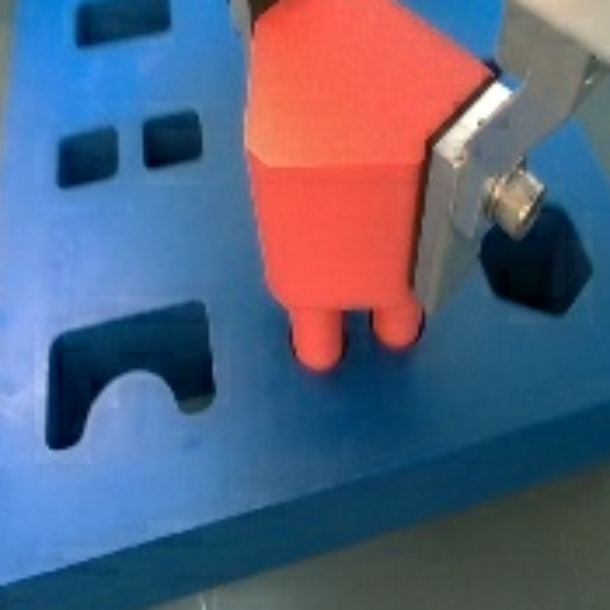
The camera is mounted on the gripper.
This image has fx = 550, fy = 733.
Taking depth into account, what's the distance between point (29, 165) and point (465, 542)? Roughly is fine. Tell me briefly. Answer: Somewhere around 197 millimeters.
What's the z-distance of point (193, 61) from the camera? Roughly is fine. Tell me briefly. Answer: 240 millimeters.
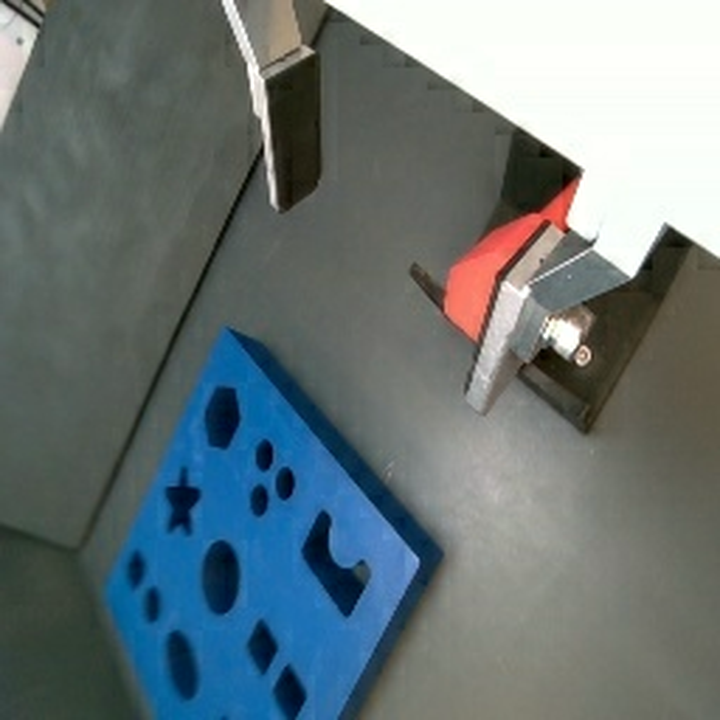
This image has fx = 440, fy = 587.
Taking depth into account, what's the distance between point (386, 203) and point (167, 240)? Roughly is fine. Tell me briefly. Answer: Somewhere around 240 millimeters.
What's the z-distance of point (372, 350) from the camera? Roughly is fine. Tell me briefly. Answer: 372 millimeters.
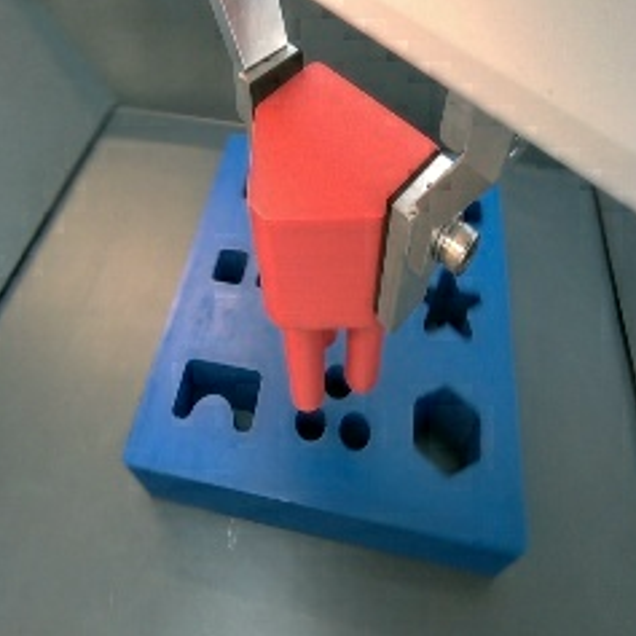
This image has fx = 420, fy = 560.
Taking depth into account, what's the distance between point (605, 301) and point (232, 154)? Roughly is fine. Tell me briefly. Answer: Somewhere around 326 millimeters.
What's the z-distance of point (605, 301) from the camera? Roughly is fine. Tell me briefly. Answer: 345 millimeters.
